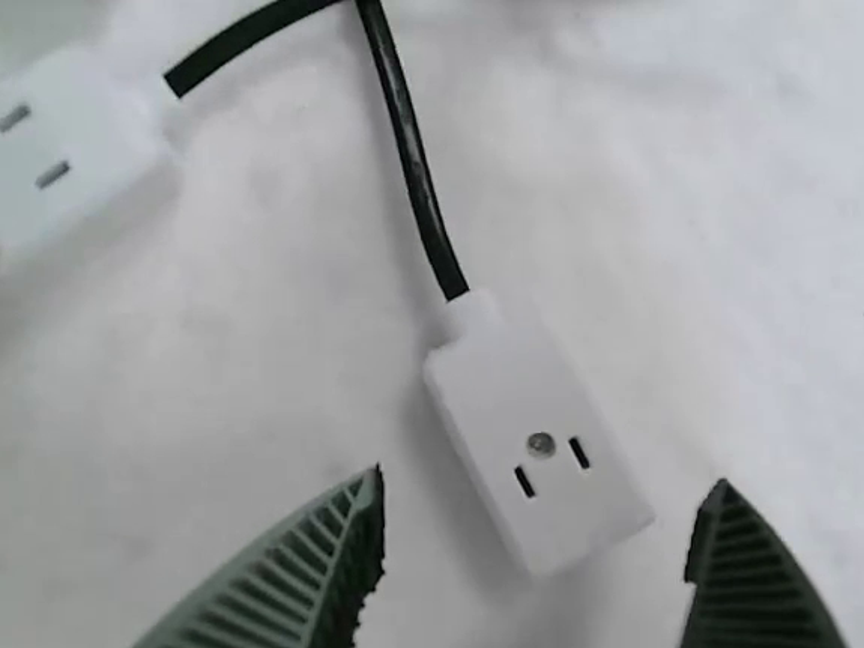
Edge to edge, how wide is the white plug located at column 532, row 439? Tell me briefly.
The white plug located at column 532, row 439 measures 2.8 centimetres across.
what length is the white plug located at column 532, row 439
Tell me briefly.
In real life, the white plug located at column 532, row 439 is about 5.7 centimetres long.
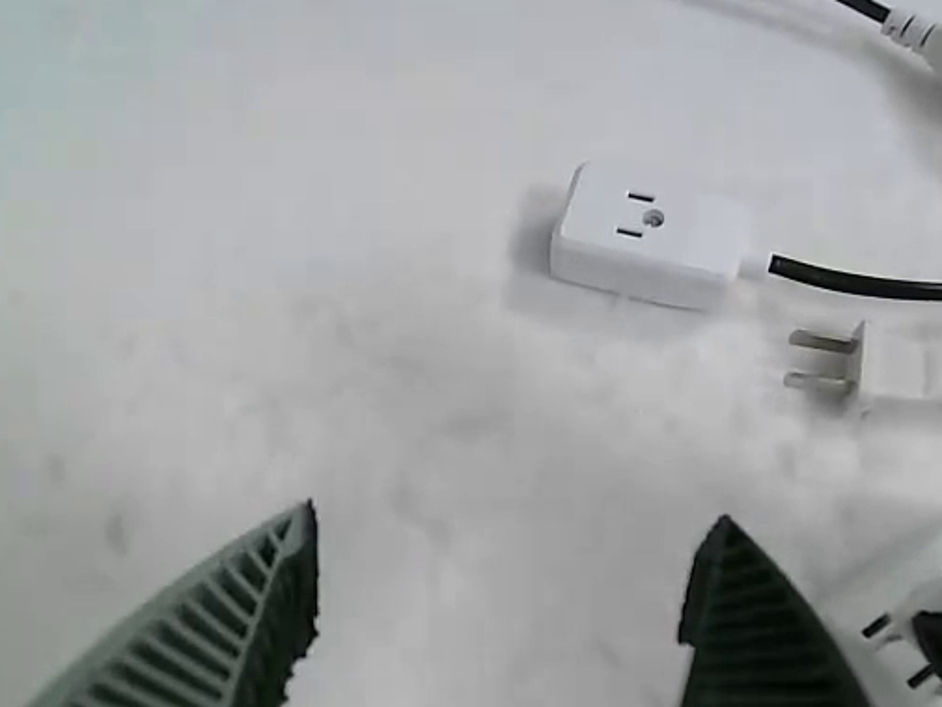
Edge to edge, how wide is the plug located at column 640, row 237? Tell me briefly.
The plug located at column 640, row 237 measures 3.3 centimetres across.
what length is the plug located at column 640, row 237
Tell me briefly.
In real life, the plug located at column 640, row 237 is about 5.4 centimetres long.
